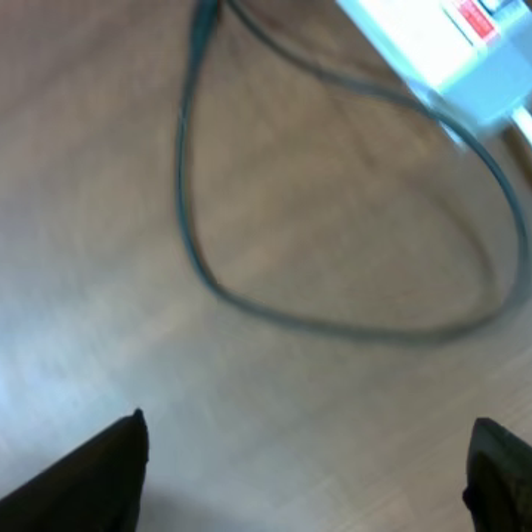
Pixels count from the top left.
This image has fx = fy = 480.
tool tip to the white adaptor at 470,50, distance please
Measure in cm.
About 20.7 centimeters straight-line.
